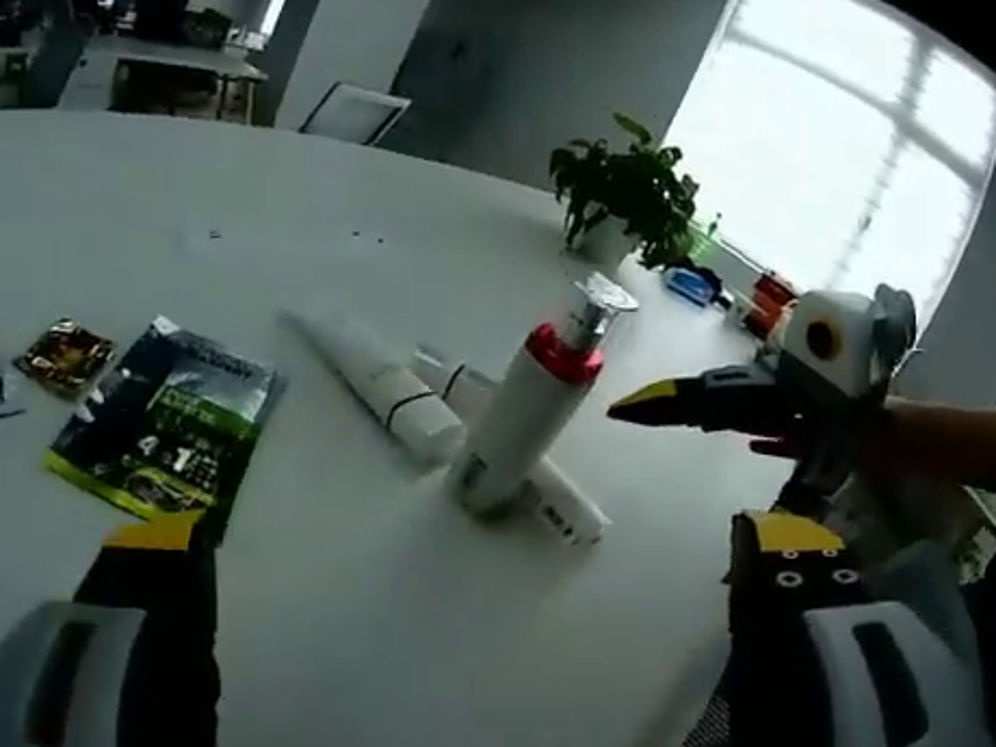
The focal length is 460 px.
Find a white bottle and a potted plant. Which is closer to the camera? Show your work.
White bottle: at (559, 360), depth ≈ 23.1 cm
Potted plant: at (626, 195), depth ≈ 92.4 cm
Compare the depths: 23.1 < 92.4
Answer: white bottle
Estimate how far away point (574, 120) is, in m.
2.64
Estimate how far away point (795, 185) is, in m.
1.90
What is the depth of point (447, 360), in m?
0.38
